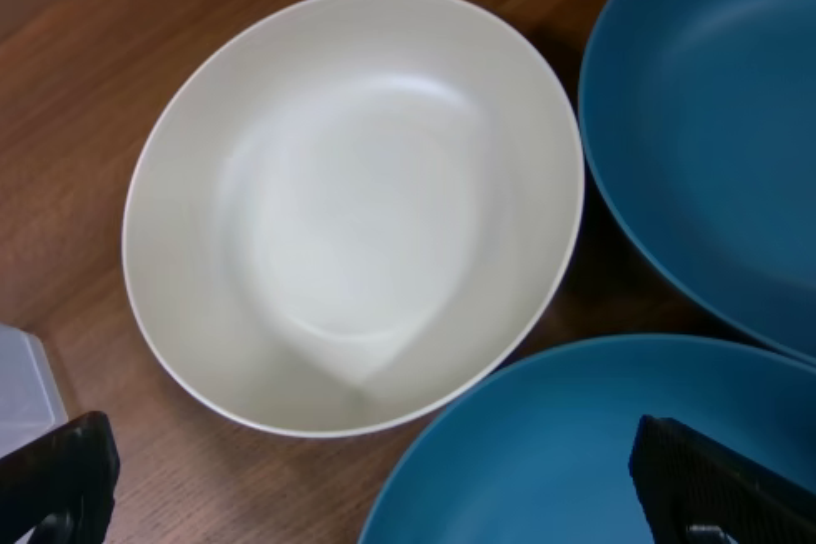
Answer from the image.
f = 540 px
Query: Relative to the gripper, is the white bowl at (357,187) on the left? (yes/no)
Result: Yes
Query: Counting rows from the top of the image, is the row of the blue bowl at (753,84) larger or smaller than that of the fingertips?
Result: Smaller
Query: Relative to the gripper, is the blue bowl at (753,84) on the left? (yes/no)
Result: No
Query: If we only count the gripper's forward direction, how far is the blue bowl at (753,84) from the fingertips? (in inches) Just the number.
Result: 7.1
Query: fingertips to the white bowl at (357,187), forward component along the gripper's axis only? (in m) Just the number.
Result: 0.193
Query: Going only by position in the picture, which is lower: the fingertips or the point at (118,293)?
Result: The fingertips
